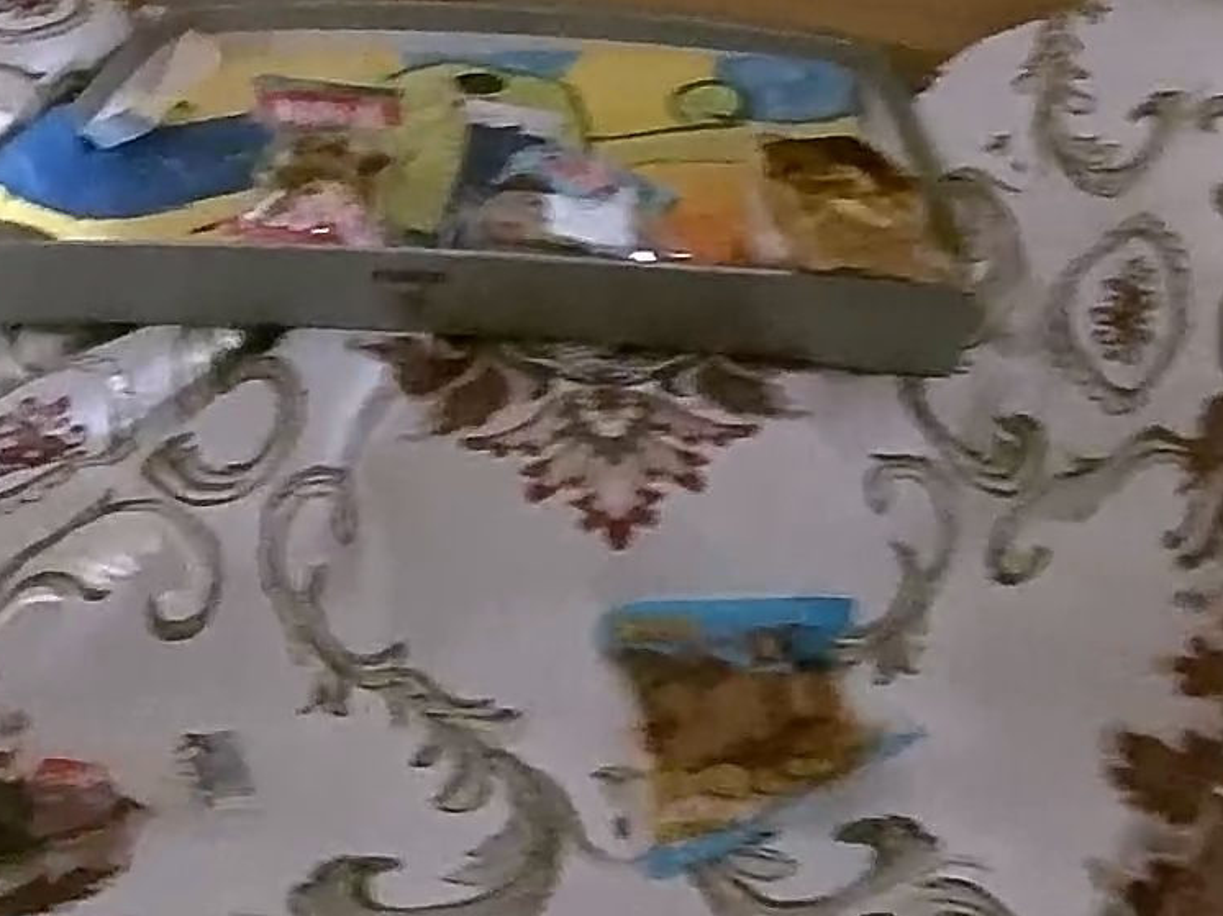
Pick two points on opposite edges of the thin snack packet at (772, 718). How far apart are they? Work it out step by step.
Real span ≈ 5.7 cm
Edge pixels: (642, 741), (852, 705)
Span in the image = sqrt((852 - 642)^2 + (741 - 705)^2) = 213 px
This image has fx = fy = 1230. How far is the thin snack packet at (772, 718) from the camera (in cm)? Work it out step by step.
Distance from the camera = focal length * real span / span in the image = 1230 * 5.7 / 213 = 32.9 cm
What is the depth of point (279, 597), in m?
0.35
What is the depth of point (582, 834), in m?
0.29
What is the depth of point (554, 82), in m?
0.54
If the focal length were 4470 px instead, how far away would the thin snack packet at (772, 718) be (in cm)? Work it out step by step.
Distance from the camera = focal length * real span / span in the image = 4470 * 5.7 / 213 = 119.6 cm
